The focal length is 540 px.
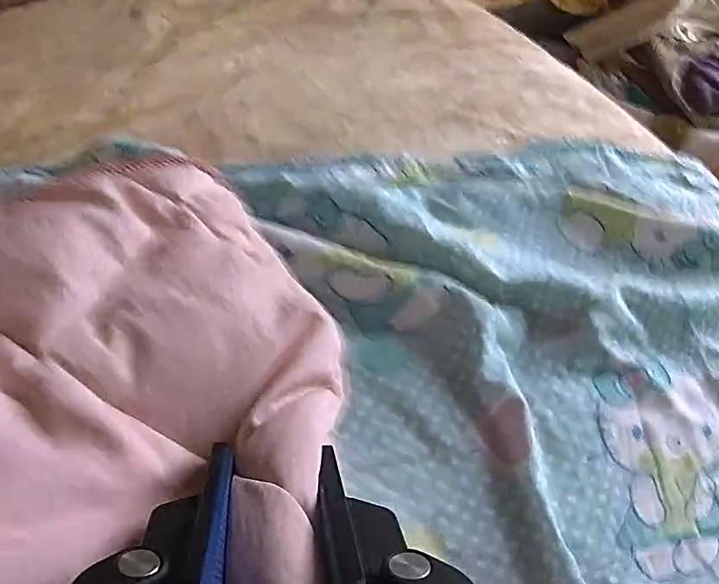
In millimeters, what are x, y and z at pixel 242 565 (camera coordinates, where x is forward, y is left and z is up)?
(79, 18, -45)

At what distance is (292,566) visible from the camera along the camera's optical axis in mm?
77

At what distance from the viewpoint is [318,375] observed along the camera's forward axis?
0.376ft

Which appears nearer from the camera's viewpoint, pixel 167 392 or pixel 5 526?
pixel 5 526

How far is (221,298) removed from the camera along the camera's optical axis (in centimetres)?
12.3

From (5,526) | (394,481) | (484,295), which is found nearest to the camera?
(5,526)

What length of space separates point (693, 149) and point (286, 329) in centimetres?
120.5

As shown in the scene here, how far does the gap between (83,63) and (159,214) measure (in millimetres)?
438

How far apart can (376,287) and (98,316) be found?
14.1 centimetres

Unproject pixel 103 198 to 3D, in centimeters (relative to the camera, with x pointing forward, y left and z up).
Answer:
(14.3, 7.4, 2.9)

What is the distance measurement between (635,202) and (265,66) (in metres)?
0.328

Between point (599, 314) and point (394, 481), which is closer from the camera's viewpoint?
point (394, 481)

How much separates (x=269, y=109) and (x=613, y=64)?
3.702ft

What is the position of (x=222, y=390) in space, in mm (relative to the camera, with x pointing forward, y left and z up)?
(109, 29, -21)

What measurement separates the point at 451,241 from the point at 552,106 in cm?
28.0

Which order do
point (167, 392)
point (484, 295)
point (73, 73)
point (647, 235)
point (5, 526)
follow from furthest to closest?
point (73, 73) > point (647, 235) > point (484, 295) > point (167, 392) > point (5, 526)

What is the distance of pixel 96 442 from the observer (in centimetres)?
9.3

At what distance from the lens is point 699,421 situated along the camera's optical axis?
0.216 m

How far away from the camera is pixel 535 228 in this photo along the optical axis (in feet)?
0.957

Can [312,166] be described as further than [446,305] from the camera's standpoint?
Yes

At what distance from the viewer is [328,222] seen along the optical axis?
26.3 cm

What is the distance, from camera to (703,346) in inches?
9.73

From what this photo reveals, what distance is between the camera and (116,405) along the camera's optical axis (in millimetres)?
102
